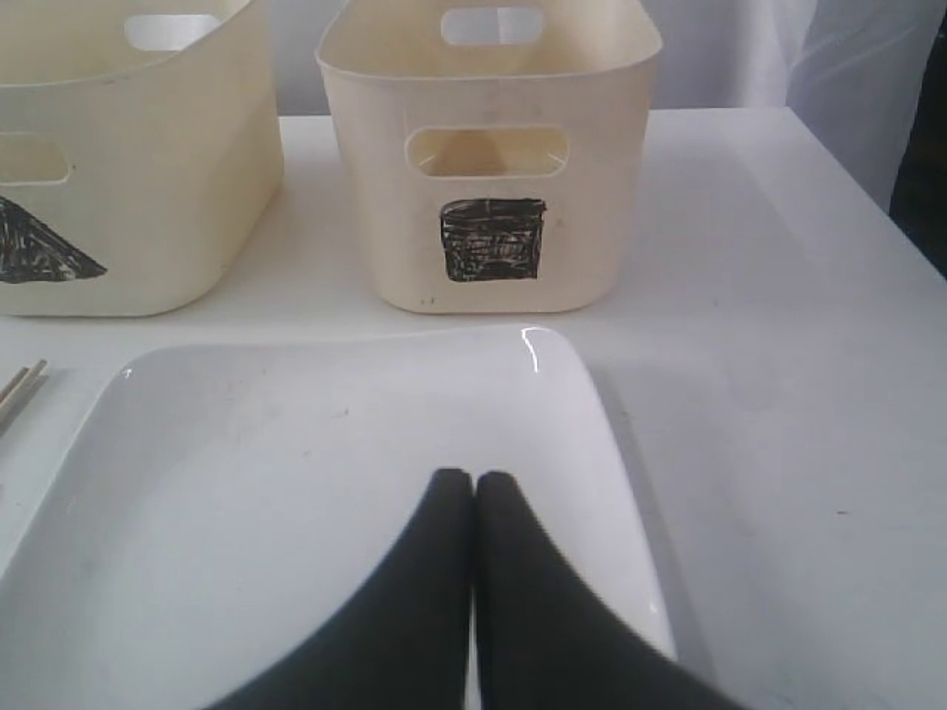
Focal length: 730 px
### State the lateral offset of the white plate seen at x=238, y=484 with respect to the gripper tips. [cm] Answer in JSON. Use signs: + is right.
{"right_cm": -10.7}

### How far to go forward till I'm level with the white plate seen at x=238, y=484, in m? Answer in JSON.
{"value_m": 0.196}

